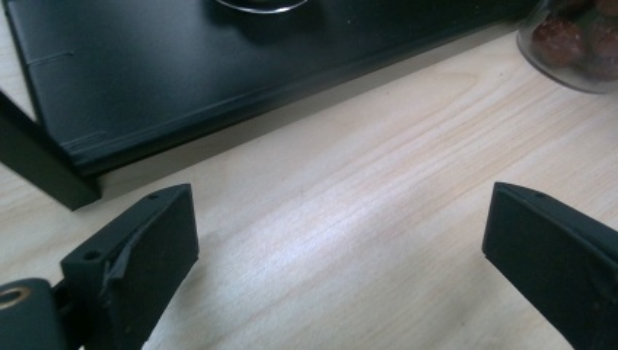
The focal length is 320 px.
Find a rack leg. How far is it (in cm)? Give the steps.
Location: (37, 165)
Edge pixels: (20, 174), (52, 142)
Span in pixels = √((52 − 20)² + (174 − 142)²) = 45 px
Physical span ≈ 1.2 cm
Distance = focal length × physical span ÷ span in pixels = 320 × 1.2 ÷ 45 = 8.5 cm
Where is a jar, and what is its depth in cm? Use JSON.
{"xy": [576, 40], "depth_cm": 15.8}
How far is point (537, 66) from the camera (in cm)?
17.5
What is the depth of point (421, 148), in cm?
14.0
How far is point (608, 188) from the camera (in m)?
0.138
